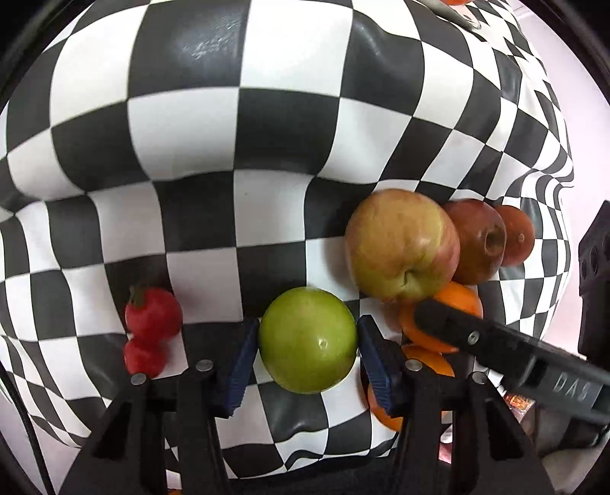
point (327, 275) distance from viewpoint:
5.6 inches.
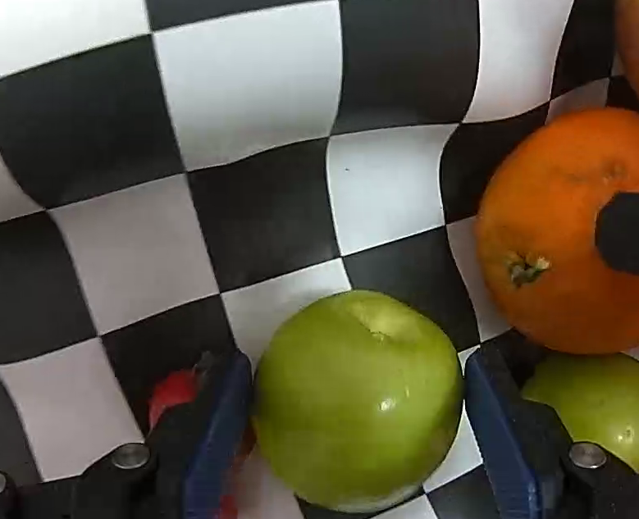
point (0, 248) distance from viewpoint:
4.3 inches.
